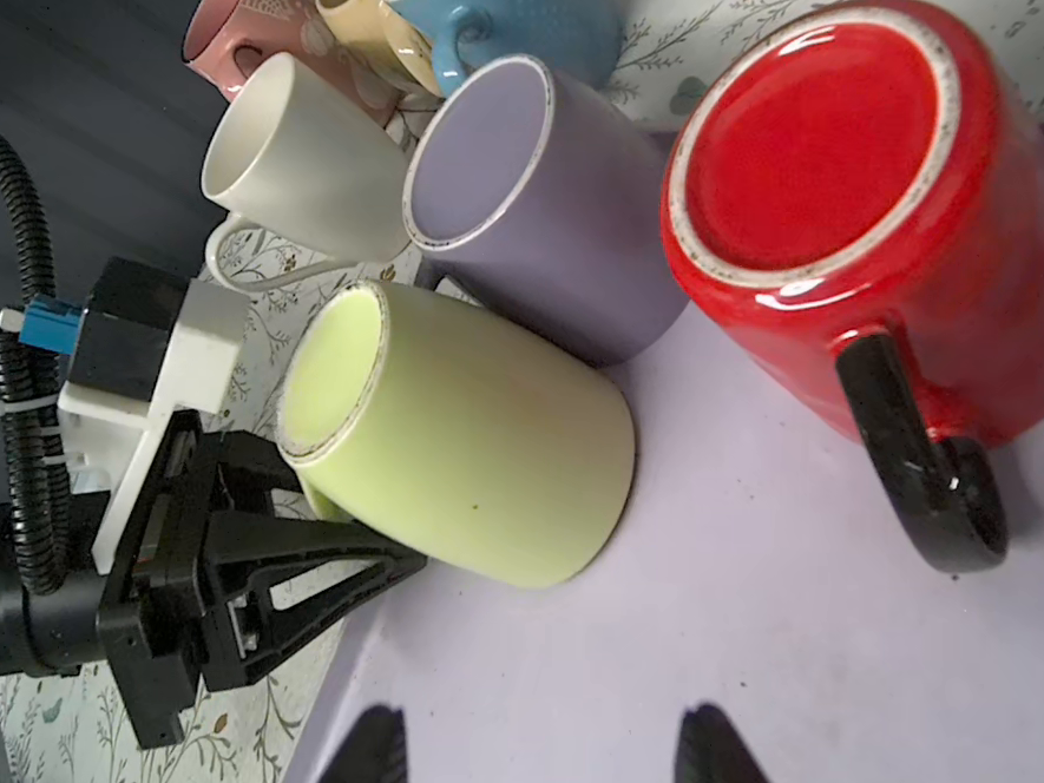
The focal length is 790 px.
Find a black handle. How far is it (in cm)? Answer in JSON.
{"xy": [940, 485], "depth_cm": 16.6}
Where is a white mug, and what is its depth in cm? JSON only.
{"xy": [303, 171], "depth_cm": 39.6}
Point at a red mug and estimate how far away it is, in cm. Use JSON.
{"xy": [878, 235], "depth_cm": 15.8}
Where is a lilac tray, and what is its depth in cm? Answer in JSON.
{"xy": [964, 721], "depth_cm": 18.9}
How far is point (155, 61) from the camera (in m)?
0.691
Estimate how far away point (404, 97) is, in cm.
53.8
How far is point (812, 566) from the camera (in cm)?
22.8
